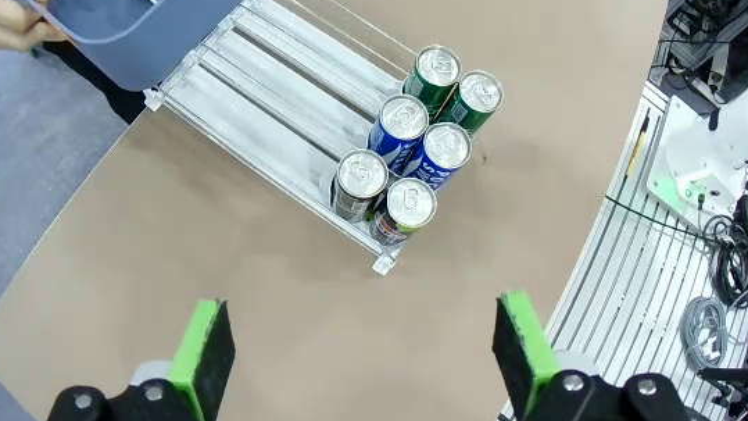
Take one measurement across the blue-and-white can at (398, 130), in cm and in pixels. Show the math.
Actual size ≈ 4.8 cm
Endpoints: (377, 117), (417, 143)
Apparent size = √((417 − 377)² + (143 − 117)²) = 48 px
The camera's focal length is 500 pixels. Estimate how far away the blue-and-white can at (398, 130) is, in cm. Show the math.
Distance from the camera = focal length × actual size ÷ apparent size = 500 × 4.8 ÷ 48 = 50.0 cm
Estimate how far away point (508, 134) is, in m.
0.685
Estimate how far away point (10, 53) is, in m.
1.531
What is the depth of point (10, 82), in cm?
149.1
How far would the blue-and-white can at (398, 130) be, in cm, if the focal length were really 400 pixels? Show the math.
Distance from the camera = focal length × actual size ÷ apparent size = 400 × 4.8 ÷ 48 = 40.0 cm
